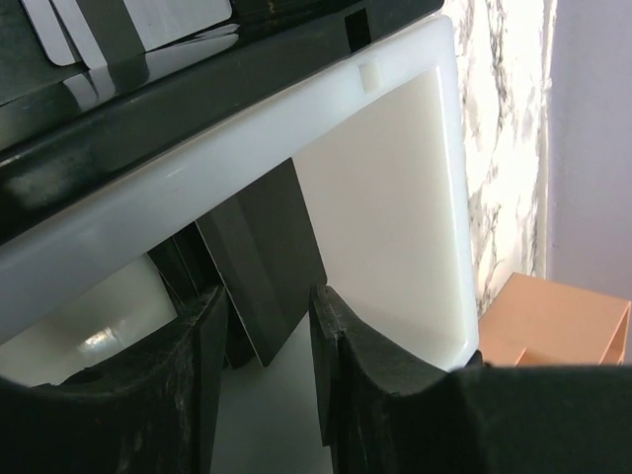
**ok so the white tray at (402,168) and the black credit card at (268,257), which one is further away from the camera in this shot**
The black credit card.

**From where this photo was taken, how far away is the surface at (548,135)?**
40.5 cm.

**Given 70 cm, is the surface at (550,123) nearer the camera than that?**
Yes.

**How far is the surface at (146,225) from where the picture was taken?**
6.3 cm.

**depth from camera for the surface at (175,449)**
7.7 cm.

